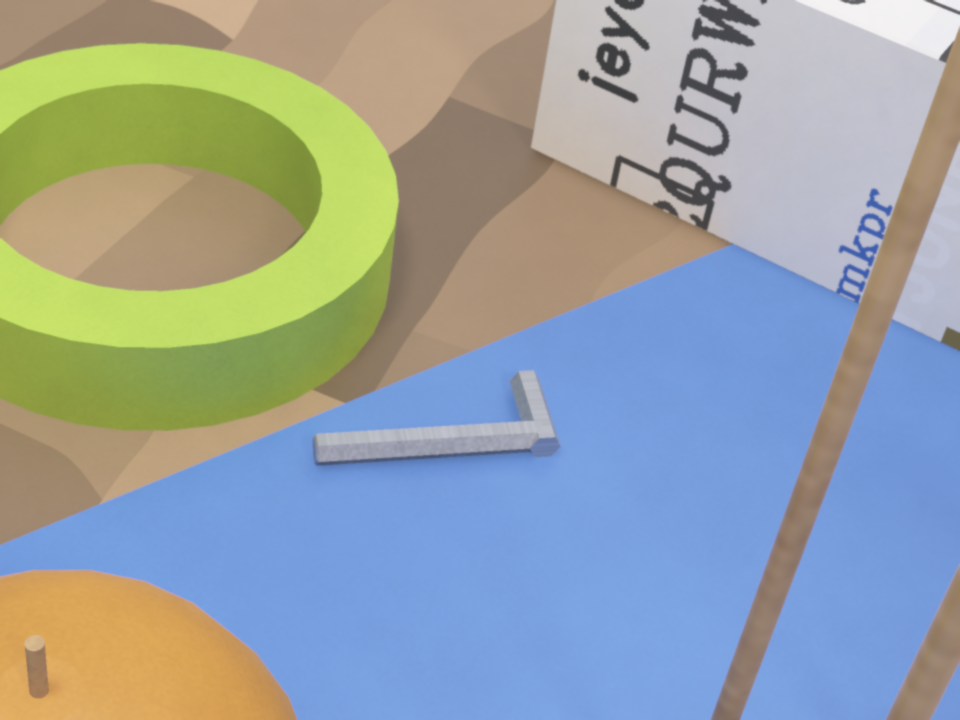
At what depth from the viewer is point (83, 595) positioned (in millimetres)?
242

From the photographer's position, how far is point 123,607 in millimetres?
242

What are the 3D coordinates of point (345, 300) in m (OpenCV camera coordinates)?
(-0.029, -0.013, 0.368)

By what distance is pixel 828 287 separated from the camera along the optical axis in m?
0.422

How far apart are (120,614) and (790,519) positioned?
0.095 metres

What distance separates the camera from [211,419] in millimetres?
364

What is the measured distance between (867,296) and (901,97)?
0.599 feet

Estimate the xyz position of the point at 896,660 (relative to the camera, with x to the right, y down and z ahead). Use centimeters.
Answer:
(8.2, 6.0, 34.0)

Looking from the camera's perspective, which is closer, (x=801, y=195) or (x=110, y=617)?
(x=110, y=617)

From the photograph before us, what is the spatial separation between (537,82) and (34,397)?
18.1cm

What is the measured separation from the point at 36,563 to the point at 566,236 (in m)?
0.160

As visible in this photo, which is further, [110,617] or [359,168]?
[359,168]

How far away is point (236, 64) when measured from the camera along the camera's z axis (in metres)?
0.422

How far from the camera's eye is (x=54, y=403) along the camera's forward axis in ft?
1.175

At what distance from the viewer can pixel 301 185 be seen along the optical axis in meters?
0.411

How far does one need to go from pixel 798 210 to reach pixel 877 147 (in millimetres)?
29

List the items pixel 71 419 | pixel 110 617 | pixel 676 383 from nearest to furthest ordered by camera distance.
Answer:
pixel 110 617
pixel 71 419
pixel 676 383

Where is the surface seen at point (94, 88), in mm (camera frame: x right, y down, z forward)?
(-92, -65, 408)

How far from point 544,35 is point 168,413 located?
0.625ft

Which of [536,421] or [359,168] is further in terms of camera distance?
[359,168]

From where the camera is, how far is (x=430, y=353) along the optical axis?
1.279 ft

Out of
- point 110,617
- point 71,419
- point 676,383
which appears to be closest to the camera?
point 110,617

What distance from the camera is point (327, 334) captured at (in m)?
0.369
